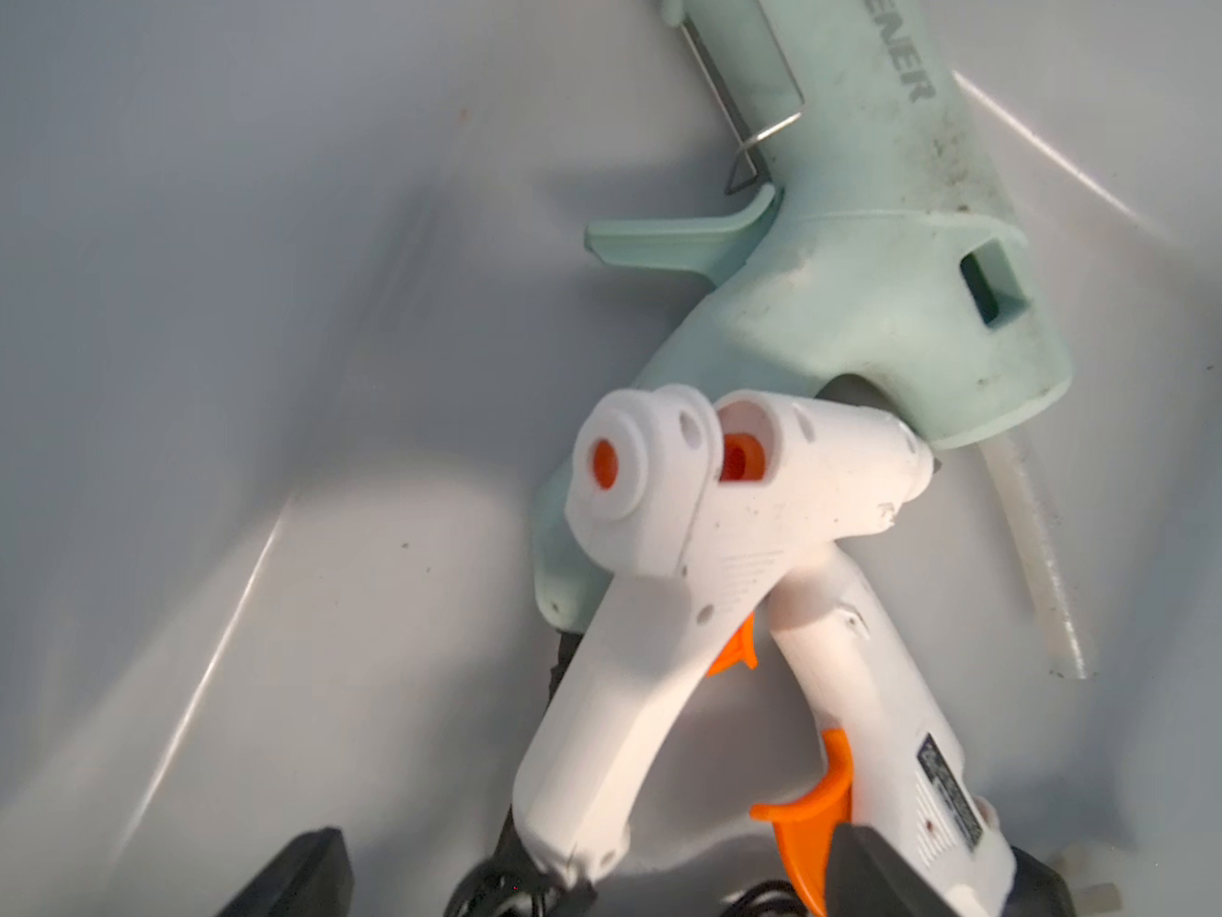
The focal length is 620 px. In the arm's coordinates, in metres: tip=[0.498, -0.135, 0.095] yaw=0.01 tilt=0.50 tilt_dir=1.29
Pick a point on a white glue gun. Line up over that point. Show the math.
White glue gun: at (719, 498)
Going straight down, the gripper lands at: (569, 741)
Gap right in the picture ≈ 0.023 m
Gap up in the picture ≈ 0.048 m
Picture right, in the arm's axes = (cos(yaw), sin(yaw)) = (cos(0.01), sin(0.01)) = (1.000, 0.010)
Picture up, in the arm's axes = (-sin(yaw), cos(yaw)) = (-0.010, 1.000)
Move = gap right · picture right + gap up · picture up = 0.023 · (1.000, 0.010) + 0.048 · (-0.010, 1.000) = (0.023, 0.048) m
New position = tip + move = (0.498, -0.135) + (0.023, 0.048) = (0.521, -0.087) m
Distance to move = √(0.023² + 0.048²) = 0.053 m
Lined up already (within 0.02 m)? 0.053 ≥ 0.02, so no
